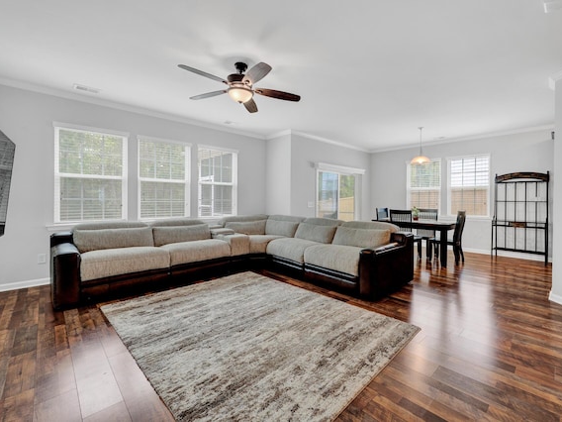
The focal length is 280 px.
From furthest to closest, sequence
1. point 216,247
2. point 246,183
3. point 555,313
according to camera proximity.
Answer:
1. point 246,183
2. point 216,247
3. point 555,313

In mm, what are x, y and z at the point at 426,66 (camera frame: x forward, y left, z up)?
(3053, -1647, 1622)

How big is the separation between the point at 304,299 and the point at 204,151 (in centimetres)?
368

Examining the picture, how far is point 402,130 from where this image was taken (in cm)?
578

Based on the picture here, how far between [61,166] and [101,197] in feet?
2.11

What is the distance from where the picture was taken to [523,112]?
4.49m

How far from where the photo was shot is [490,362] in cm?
200

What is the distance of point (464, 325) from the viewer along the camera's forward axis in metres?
2.61

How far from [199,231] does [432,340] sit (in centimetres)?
375

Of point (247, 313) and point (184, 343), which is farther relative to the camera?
point (247, 313)

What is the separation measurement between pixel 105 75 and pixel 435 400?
4.57 meters

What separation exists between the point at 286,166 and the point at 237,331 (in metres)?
4.07

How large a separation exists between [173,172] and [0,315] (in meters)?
2.99

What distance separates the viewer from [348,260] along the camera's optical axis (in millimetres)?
3490

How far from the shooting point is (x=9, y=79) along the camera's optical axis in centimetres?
368

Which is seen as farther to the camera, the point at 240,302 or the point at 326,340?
the point at 240,302

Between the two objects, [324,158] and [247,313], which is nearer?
[247,313]

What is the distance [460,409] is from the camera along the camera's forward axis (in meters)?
1.55

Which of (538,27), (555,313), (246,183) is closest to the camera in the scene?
(538,27)

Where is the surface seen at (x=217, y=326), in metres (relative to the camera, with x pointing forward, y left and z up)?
(2.66, 0.60, -1.10)

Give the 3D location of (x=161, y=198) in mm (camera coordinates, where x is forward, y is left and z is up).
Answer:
(5036, 2126, 223)

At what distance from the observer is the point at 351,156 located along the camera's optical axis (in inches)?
296

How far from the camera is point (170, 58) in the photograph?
9.94 ft
